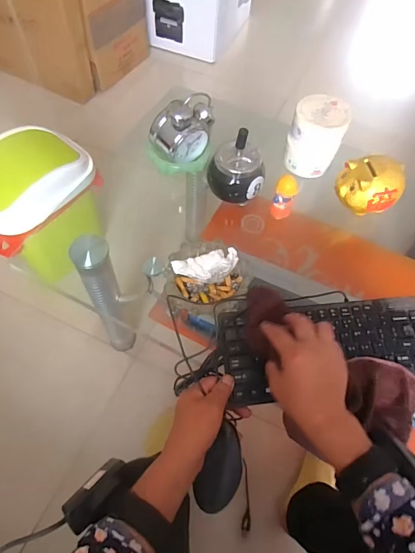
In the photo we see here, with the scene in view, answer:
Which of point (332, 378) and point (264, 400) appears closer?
point (332, 378)

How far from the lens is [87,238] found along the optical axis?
2.054 ft

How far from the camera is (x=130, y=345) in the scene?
98.7 cm

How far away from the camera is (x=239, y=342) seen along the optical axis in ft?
1.67

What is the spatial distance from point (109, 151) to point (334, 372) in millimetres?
1676

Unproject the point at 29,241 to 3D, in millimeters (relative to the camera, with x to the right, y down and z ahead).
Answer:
(-435, -86, 907)

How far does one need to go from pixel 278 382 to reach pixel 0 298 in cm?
97.2

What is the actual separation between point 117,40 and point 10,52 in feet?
1.58

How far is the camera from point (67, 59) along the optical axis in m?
1.52

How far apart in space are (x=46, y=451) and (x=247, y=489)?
1.575 feet

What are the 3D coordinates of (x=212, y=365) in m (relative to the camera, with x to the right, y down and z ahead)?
(0.006, 0.121, 0.504)

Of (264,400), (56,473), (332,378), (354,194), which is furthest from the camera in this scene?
(56,473)

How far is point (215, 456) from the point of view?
437 mm

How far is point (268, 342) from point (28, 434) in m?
0.75

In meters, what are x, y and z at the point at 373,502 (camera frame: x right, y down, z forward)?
(0.146, 0.200, 0.328)

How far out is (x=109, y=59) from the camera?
1.60m

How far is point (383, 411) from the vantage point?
502mm

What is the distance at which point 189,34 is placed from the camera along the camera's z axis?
182.4 cm

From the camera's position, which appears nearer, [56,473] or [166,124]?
[166,124]

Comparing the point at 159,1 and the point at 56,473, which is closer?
the point at 56,473

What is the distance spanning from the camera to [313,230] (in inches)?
33.83

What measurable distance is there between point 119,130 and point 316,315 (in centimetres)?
157.0

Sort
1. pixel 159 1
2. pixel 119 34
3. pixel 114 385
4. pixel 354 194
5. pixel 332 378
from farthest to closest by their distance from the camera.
pixel 159 1
pixel 119 34
pixel 114 385
pixel 354 194
pixel 332 378
